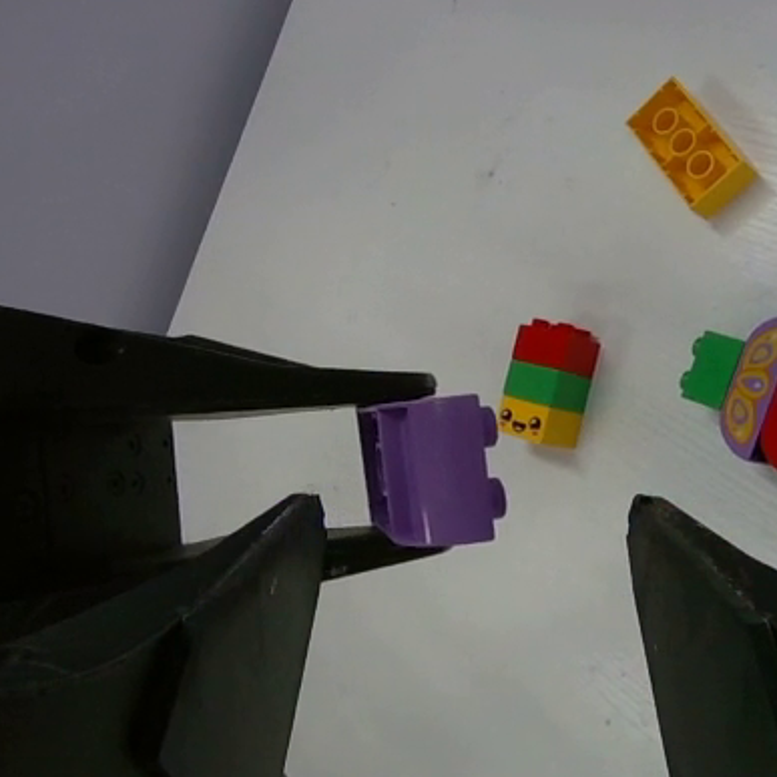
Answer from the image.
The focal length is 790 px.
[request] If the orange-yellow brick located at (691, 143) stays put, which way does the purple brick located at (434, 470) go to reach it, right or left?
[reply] Right.
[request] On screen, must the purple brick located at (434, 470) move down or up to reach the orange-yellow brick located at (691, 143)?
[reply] Up.
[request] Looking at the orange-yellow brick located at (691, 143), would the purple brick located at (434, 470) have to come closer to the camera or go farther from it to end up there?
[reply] Farther.
